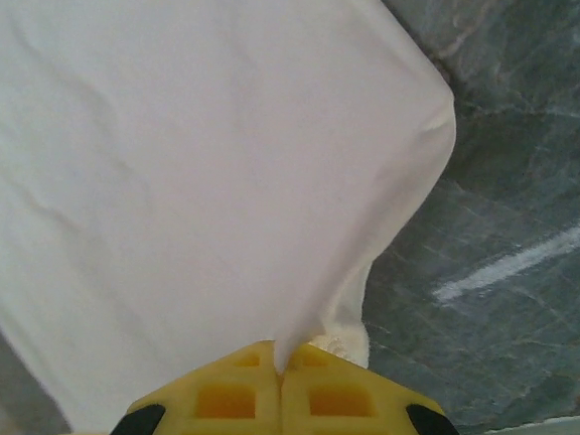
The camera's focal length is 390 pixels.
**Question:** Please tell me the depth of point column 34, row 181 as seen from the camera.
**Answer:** Point column 34, row 181 sits about 0.290 meters away.

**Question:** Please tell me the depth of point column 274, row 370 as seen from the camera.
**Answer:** Point column 274, row 370 sits about 0.076 meters away.

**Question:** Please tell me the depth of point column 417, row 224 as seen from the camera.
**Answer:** Point column 417, row 224 sits about 0.158 meters away.

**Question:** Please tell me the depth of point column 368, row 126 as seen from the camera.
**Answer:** Point column 368, row 126 sits about 0.152 meters away.

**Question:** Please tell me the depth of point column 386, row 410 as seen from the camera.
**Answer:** Point column 386, row 410 sits about 0.063 meters away.

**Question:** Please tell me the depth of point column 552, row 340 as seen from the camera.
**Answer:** Point column 552, row 340 sits about 0.149 meters away.

